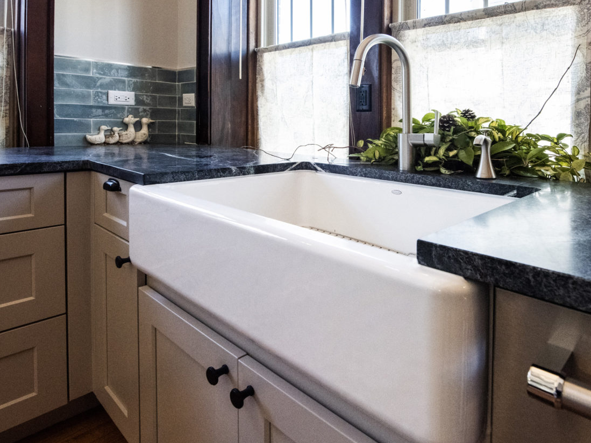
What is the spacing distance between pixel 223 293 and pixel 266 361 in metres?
0.15

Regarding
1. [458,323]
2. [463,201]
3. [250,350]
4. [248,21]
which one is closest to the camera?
[458,323]

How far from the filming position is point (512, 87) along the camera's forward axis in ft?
4.32

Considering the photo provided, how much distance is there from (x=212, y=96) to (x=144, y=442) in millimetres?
1641

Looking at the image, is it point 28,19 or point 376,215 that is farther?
point 28,19

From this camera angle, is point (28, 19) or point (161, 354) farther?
point (28, 19)

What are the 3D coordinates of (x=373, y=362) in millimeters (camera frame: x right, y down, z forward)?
(87, 154, 502)

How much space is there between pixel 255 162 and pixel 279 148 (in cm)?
76

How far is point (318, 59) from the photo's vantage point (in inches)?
77.5

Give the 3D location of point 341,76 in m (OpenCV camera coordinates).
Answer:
(0.20, -0.61, 1.87)

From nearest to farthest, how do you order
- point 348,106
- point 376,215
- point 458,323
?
1. point 458,323
2. point 376,215
3. point 348,106

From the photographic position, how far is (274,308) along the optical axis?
0.64 meters

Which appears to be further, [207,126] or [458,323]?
[207,126]

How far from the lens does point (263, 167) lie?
1.42 metres

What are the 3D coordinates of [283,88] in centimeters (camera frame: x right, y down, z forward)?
(-6, -64, 217)

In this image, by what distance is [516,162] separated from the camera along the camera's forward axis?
3.73 ft

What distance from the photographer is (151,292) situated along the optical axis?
117 centimetres

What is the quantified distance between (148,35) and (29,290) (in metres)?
1.62

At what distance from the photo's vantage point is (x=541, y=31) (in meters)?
1.25

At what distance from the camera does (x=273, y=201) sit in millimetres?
1466

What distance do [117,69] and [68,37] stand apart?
0.26m

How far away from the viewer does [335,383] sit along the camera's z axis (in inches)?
22.1

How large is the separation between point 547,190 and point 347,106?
1058 millimetres
